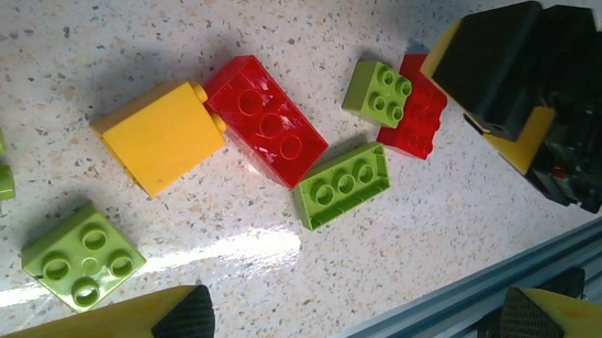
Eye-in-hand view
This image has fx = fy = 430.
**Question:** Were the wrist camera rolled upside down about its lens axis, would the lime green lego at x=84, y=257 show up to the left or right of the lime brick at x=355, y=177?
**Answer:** right

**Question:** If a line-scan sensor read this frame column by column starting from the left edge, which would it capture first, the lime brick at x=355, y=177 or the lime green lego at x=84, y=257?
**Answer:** the lime green lego

